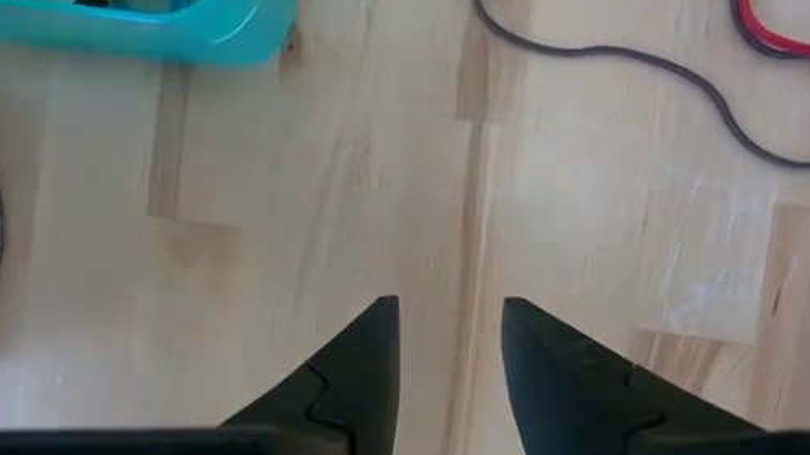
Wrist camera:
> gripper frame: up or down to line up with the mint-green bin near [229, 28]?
up
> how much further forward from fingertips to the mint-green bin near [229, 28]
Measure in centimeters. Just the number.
5.5
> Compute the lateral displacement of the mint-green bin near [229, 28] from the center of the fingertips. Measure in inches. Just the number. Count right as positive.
-2.3
